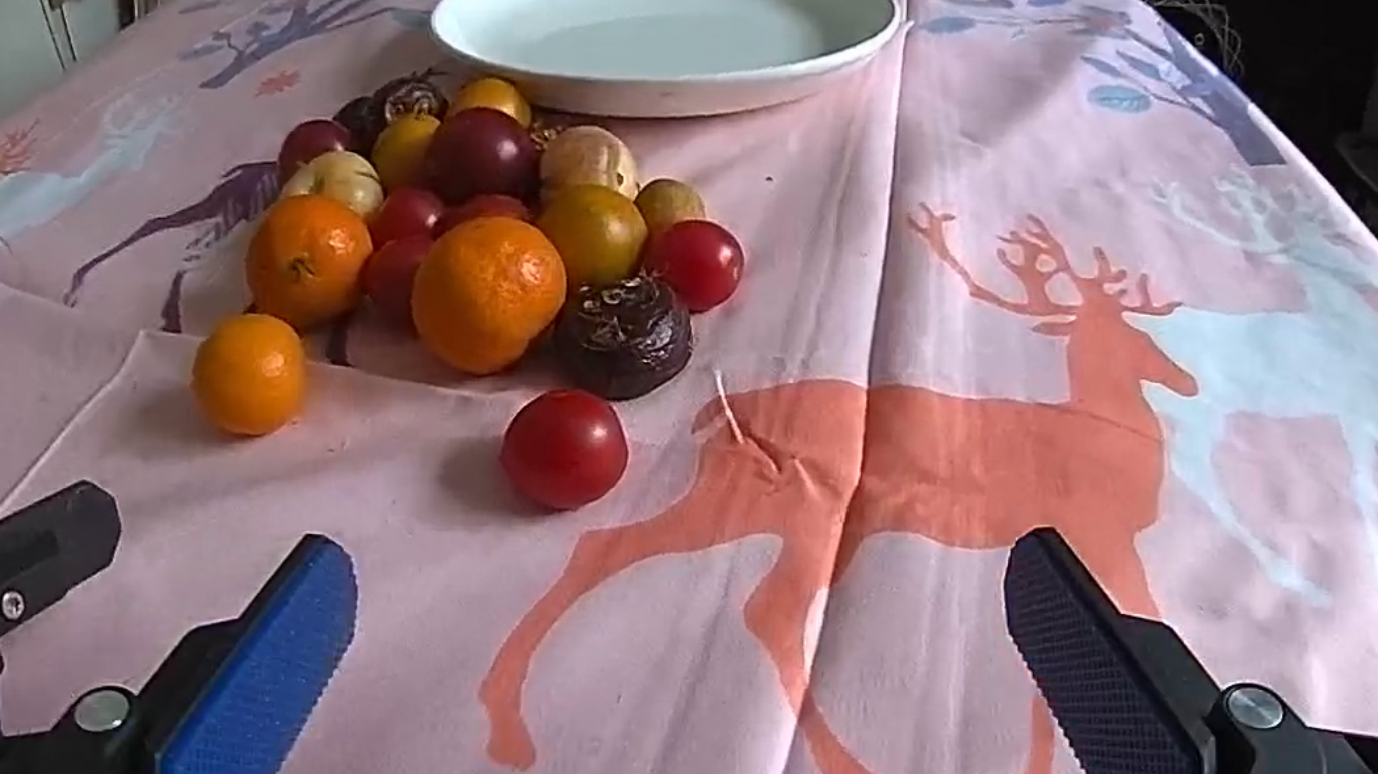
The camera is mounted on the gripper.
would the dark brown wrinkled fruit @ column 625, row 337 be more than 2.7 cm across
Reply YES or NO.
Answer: YES
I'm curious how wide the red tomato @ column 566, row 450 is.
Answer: The red tomato @ column 566, row 450 is roughly 3.1 cm across.
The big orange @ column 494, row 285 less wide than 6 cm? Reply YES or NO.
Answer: YES
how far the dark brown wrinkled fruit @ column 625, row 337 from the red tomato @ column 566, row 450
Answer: The actual distance between the dark brown wrinkled fruit @ column 625, row 337 and the red tomato @ column 566, row 450 is close to 4.4 cm.
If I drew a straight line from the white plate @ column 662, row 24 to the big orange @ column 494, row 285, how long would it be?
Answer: The direct distance between the white plate @ column 662, row 24 and the big orange @ column 494, row 285 works out to 29.7 cm.
